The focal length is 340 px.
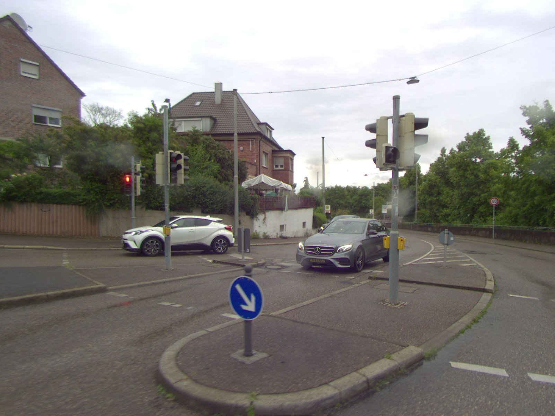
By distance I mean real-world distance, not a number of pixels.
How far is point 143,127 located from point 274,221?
1024 centimetres

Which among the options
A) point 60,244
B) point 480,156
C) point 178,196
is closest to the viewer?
point 60,244

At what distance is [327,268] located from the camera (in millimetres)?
9197

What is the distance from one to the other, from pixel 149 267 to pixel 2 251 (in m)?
7.27

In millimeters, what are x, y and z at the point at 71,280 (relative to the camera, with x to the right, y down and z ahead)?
(-4676, 1585, 7997)

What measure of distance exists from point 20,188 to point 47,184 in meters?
3.69

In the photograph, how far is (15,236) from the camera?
17767 millimetres

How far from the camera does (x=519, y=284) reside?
7.65 metres

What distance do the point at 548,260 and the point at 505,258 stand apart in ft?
4.67

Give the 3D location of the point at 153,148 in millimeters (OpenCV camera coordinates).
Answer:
(-6696, -3094, 18838)

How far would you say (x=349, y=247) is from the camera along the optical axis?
30.4ft

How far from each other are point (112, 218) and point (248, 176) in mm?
12040

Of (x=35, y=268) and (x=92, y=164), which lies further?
(x=92, y=164)

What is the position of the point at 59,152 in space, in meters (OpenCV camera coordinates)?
(-10.63, -2.62, 17.28)

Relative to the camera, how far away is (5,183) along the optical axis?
61.7 feet

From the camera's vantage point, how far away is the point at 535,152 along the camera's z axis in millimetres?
24597

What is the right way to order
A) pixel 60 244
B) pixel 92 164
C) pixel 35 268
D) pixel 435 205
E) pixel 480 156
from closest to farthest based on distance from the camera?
pixel 35 268, pixel 60 244, pixel 92 164, pixel 480 156, pixel 435 205

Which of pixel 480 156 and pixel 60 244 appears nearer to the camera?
pixel 60 244

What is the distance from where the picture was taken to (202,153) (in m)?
24.3

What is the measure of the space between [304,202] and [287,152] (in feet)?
31.6

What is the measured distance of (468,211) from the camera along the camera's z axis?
32392mm

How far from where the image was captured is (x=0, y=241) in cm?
1621
